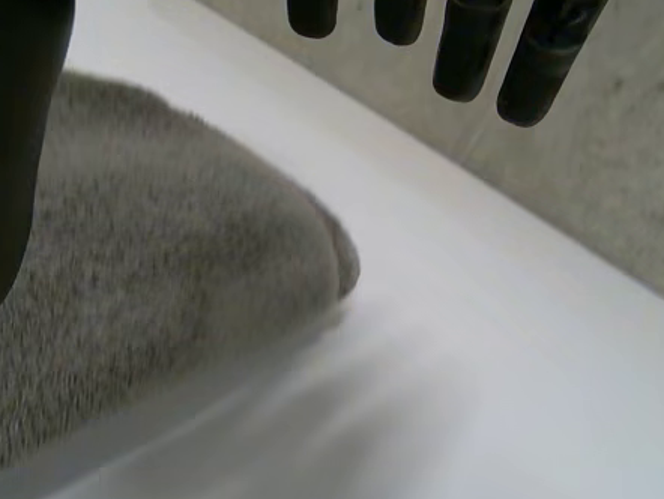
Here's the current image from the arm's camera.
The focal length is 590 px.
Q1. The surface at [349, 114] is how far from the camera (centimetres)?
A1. 67.9cm.

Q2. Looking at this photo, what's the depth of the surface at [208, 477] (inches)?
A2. 8.0in.

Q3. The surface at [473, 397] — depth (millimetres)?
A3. 316mm.

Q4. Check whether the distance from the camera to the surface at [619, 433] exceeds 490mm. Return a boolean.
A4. False

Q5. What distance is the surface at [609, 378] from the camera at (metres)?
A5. 0.406m.

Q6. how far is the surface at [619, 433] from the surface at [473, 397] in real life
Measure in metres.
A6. 0.101m.

